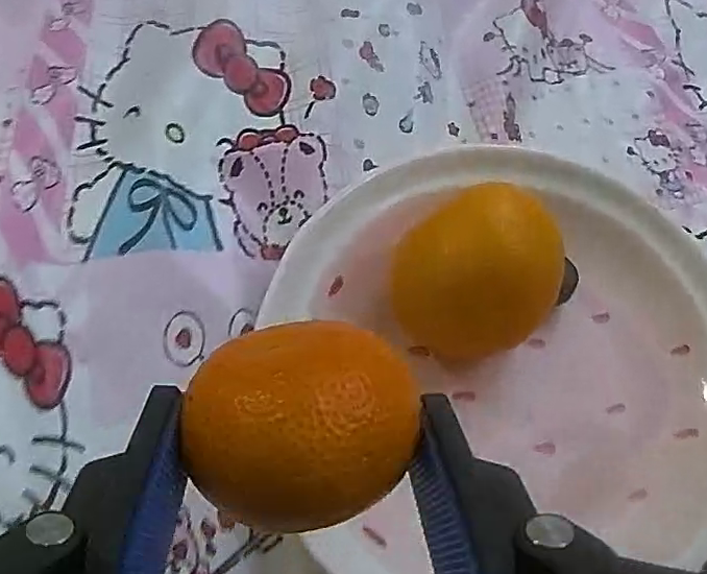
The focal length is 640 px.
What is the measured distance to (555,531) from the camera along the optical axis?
0.261 feet

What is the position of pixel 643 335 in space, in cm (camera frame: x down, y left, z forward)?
(2.2, -12.4, 25.3)

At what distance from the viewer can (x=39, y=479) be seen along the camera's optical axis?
177mm

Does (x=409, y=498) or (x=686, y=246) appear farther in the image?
(x=686, y=246)

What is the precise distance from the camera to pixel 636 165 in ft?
0.953

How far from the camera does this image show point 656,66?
0.319 meters

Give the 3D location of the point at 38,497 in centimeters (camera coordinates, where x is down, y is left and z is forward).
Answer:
(6.6, 9.5, 17.3)

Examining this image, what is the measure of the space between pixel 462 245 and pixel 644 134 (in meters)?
0.160

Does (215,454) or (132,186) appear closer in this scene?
(215,454)

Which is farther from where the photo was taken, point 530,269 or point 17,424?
point 530,269

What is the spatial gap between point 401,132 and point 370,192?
46 millimetres

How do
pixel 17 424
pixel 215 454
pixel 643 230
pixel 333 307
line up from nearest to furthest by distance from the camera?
pixel 215 454 < pixel 17 424 < pixel 333 307 < pixel 643 230

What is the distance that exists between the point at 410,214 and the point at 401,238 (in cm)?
2.9

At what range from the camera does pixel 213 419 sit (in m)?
0.100

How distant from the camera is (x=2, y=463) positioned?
171mm

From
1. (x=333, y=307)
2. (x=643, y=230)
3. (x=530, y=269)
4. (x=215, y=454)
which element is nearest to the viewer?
(x=215, y=454)

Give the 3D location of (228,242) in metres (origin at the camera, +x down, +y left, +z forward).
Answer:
(-0.016, 0.046, 0.237)

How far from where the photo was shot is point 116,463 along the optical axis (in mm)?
91

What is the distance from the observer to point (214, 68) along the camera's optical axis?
0.892ft

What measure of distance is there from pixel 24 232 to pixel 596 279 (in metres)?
0.231

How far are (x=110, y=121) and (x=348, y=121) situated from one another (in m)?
0.102

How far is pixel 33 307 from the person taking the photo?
0.206 metres

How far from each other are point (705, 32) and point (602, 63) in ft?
0.300
